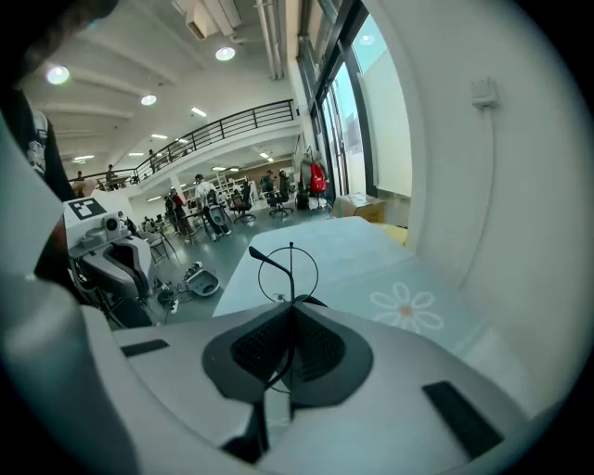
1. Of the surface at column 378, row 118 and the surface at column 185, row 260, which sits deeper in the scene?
The surface at column 185, row 260.
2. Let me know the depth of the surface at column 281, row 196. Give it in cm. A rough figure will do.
Approximately 381 centimeters.
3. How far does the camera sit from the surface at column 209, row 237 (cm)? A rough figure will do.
Approximately 331 centimeters.
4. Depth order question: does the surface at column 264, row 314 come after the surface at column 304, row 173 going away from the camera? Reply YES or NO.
NO.
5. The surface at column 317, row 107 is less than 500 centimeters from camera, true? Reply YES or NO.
YES.
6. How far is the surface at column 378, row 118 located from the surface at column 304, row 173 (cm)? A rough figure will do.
Approximately 216 centimeters.
